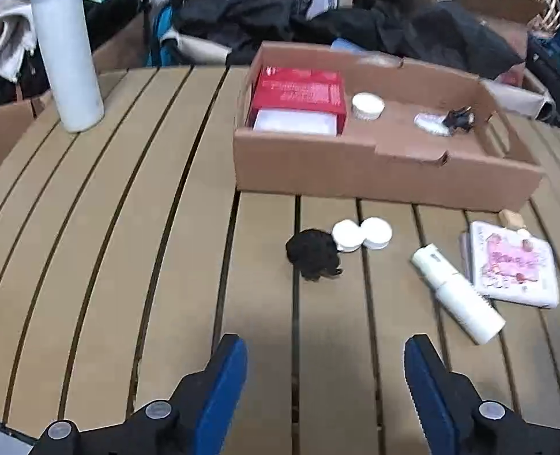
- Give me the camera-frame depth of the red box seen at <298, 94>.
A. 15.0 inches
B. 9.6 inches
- A.
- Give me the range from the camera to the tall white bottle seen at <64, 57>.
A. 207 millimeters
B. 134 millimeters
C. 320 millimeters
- C.
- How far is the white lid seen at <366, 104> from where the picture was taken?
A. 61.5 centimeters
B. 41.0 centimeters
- B.
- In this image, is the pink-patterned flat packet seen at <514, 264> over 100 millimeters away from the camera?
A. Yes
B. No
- A.
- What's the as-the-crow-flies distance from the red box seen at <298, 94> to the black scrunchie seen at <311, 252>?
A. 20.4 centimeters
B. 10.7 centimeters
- A.
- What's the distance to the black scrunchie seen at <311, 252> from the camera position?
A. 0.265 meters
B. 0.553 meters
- A.
